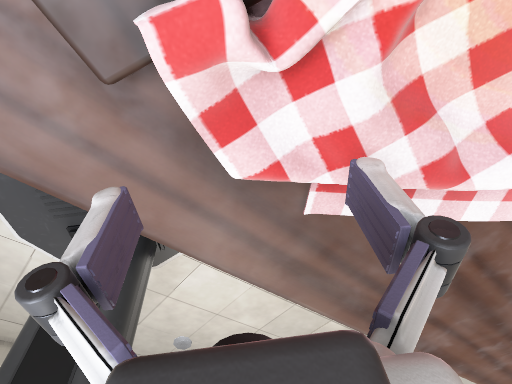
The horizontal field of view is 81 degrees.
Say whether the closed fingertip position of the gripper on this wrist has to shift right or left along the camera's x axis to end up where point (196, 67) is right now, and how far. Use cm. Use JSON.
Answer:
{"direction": "left", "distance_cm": 1.8}

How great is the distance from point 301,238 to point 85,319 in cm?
17.7

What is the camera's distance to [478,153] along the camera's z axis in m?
0.185

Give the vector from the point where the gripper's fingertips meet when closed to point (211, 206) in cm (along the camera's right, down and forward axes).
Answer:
(-2.5, 1.0, 7.2)

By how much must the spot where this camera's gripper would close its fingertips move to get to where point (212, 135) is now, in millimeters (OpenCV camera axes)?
(-17, -31, 23)

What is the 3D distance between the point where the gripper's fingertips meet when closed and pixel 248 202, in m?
0.073

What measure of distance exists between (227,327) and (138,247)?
1.126 metres

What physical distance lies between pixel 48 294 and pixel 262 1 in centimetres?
14.2

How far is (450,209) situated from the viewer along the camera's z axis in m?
0.228

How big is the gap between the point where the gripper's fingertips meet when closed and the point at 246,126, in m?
0.046

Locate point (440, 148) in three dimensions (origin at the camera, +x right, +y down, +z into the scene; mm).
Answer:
(109, -26, 177)

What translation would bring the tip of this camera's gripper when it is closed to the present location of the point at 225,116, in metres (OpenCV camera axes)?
(-0.010, -0.040, 0.021)

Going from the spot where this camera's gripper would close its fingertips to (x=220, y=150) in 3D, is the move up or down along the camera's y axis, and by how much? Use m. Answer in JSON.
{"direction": "up", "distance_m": 0.024}

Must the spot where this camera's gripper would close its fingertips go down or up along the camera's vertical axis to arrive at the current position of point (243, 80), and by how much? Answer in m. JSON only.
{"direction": "up", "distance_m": 0.057}

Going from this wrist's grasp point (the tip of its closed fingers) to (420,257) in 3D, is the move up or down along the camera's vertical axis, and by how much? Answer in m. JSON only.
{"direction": "down", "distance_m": 0.018}

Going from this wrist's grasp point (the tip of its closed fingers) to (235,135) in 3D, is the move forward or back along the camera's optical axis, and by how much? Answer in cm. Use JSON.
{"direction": "forward", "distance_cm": 2.8}

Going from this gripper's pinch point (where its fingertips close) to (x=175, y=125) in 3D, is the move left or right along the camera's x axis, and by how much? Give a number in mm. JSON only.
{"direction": "left", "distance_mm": 40}

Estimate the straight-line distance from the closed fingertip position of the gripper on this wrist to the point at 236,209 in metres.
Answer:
0.077

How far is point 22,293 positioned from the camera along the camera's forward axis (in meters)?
0.085

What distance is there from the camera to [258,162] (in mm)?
174
